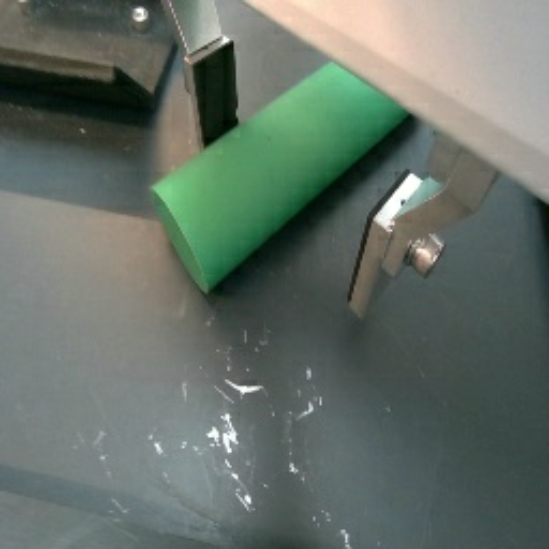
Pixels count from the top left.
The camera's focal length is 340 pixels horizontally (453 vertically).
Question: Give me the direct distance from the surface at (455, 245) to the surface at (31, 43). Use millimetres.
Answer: 250 mm

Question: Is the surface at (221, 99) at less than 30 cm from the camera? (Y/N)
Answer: Y

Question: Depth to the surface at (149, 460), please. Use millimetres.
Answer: 119 mm

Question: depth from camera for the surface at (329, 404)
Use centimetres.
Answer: 12.9 cm

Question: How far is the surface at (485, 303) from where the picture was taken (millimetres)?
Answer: 147 mm

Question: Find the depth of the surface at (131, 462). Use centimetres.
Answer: 11.9 cm

